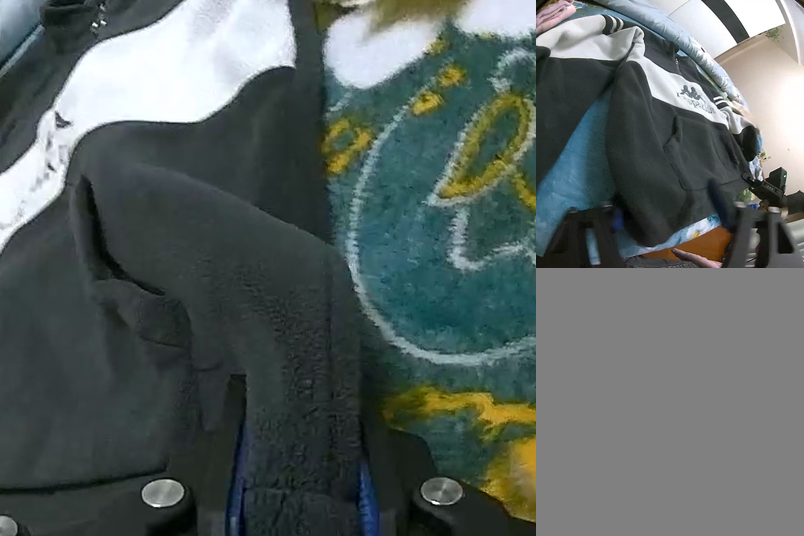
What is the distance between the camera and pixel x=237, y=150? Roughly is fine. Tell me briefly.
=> Roughly 18 centimeters.
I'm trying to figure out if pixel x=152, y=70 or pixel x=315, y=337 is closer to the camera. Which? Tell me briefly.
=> I'd say pixel x=315, y=337.
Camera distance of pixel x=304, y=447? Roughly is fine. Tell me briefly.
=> Estimated at 11 centimeters.
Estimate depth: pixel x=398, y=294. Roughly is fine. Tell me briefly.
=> I'd estimate 14 centimeters.
